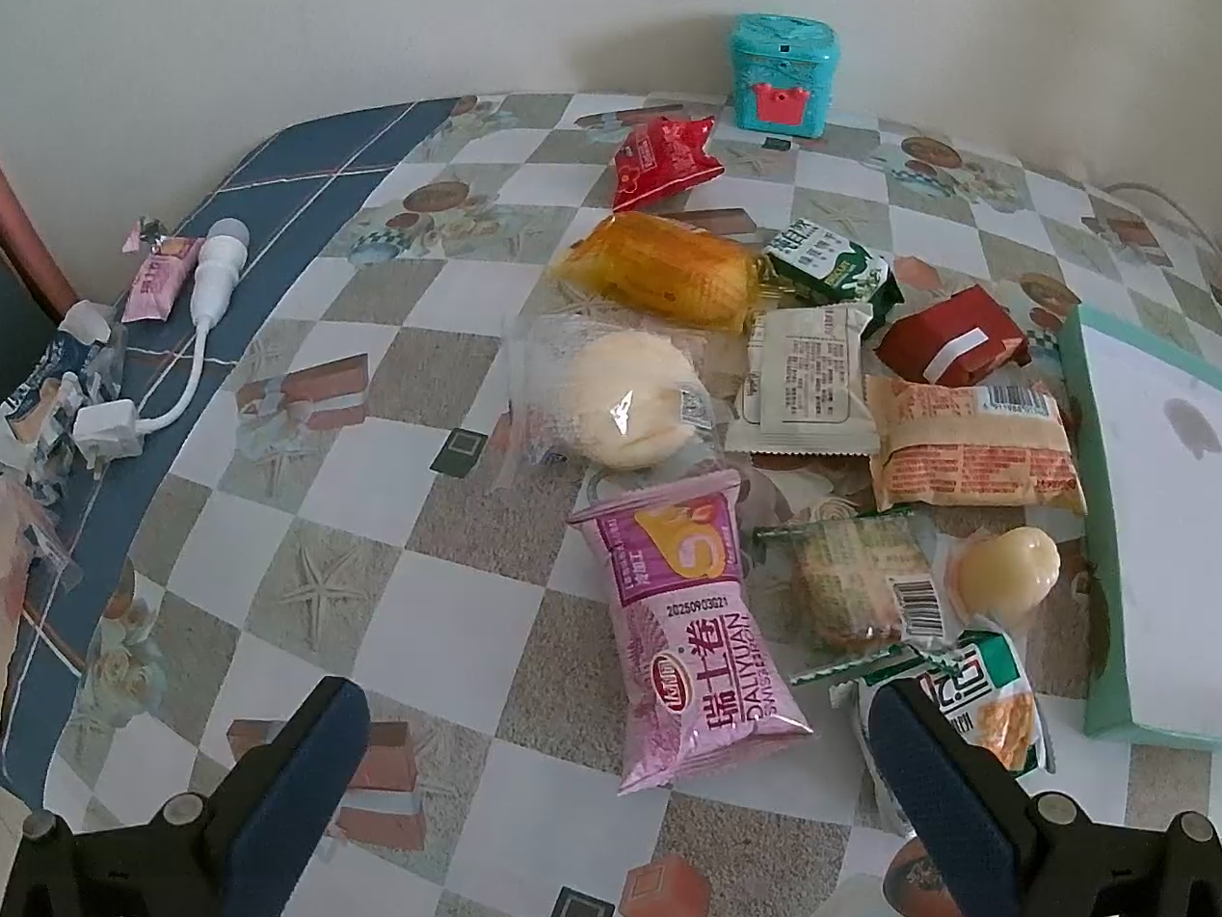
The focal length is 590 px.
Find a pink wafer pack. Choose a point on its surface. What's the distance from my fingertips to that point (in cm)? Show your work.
Where the fingertips would meet: pixel (614, 668), depth ≈ 13.1 cm
Pink wafer pack: pixel (691, 628), depth ≈ 17.7 cm
Ahead = object depth - fingertip depth = 17.7 - 13.1 = 4.6 cm
Right of the fingertips ≈ 2.3 cm
Down from the fingertips ≈ 0.0 cm
Straight-line distance = √(ahead² + right² + down²) = √(4.6² + 2.3² + 0.0²) = 5.1 cm
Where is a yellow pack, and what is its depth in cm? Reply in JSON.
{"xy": [667, 273], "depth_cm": 25.9}
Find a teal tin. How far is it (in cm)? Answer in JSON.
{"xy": [780, 75], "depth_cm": 32.8}
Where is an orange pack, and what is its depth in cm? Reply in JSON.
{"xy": [972, 456], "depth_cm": 20.0}
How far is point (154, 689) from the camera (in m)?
0.215
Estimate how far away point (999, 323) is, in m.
0.243
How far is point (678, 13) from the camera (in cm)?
36.2
